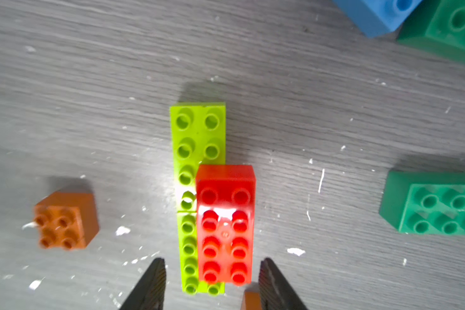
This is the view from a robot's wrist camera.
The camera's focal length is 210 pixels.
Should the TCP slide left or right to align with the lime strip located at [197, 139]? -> I'm going with left.
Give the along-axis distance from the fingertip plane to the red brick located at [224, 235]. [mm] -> Something like 23 millimeters.
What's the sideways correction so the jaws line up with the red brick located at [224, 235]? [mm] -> 4 millimeters to the right or so.
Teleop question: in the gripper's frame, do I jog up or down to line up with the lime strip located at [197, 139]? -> The gripper should go up.
